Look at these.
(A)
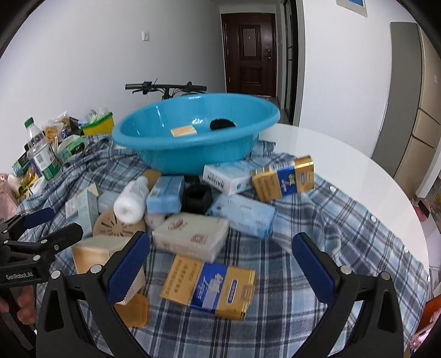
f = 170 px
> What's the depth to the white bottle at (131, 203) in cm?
17.6 cm
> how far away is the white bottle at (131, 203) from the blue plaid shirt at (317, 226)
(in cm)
22.7 cm
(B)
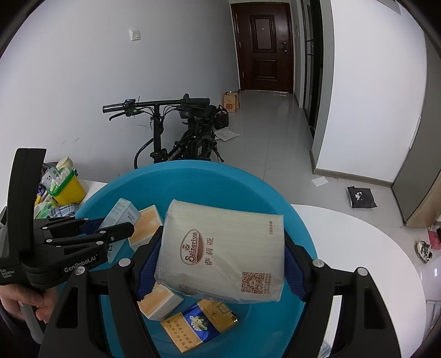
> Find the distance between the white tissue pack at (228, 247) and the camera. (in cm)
9.4 cm
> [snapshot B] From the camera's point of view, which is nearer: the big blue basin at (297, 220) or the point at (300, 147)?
The big blue basin at (297, 220)
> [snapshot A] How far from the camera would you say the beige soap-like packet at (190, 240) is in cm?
16.4 cm
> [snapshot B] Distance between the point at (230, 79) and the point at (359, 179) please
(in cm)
266.4 cm
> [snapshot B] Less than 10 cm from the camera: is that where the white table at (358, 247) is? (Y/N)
N
